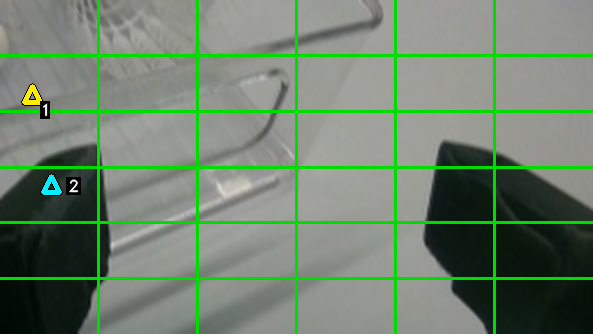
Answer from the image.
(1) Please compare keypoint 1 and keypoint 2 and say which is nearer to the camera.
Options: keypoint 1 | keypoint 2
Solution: keypoint 2
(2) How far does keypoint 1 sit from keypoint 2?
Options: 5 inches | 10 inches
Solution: 5 inches
